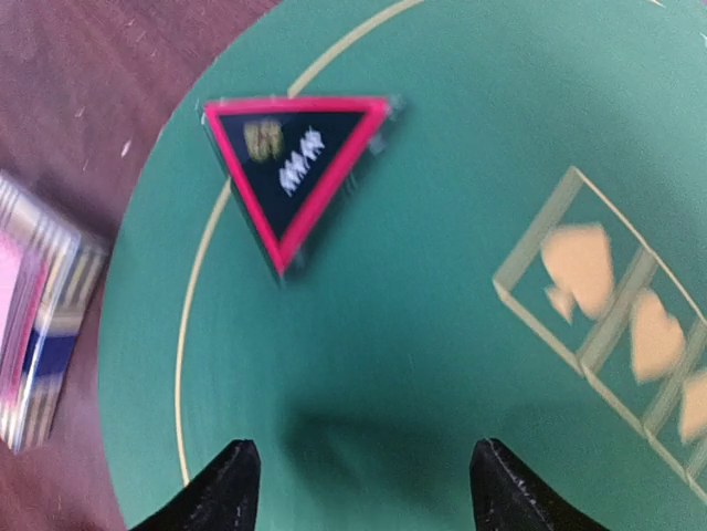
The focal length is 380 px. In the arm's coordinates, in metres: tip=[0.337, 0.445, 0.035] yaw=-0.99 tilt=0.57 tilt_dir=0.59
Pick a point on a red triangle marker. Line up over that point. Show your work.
Red triangle marker: at (292, 166)
Going straight down, the gripper lands at: (365, 446)
Offset right in the image ≈ -0.020 m
Offset up in the image ≈ 0.085 m
Image right, in the arm's axes = (cos(yaw), sin(yaw)) = (cos(-0.99), sin(-0.99)) = (0.549, -0.836)
Image up, in the arm's axes = (-sin(yaw), cos(yaw)) = (0.836, 0.549)
Move = offset right × image right + offset up × image up = -0.020 × (0.549, -0.836) + 0.085 × (0.836, 0.549) = (0.060, 0.063) m
Target = tip + move = (0.337, 0.445) + (0.060, 0.063) = (0.397, 0.508) m
Length of the move = √(0.060² + 0.063²) = 0.087 m
Lined up to begin with (within 0.02 m)? 0.087 ≥ 0.02, so no
